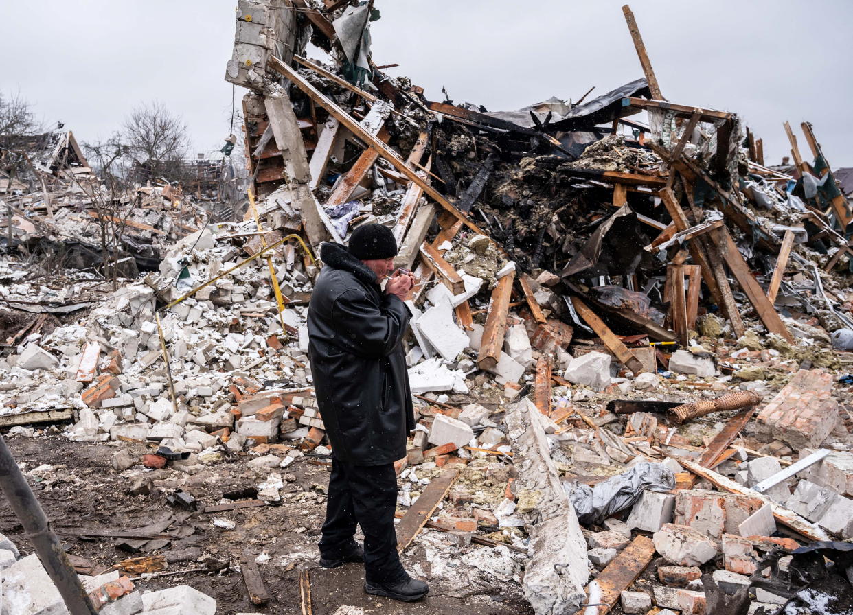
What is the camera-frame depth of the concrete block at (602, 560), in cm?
287.5
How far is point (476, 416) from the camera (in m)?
5.043
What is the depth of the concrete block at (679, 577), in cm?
270.9
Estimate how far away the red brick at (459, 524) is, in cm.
328.9
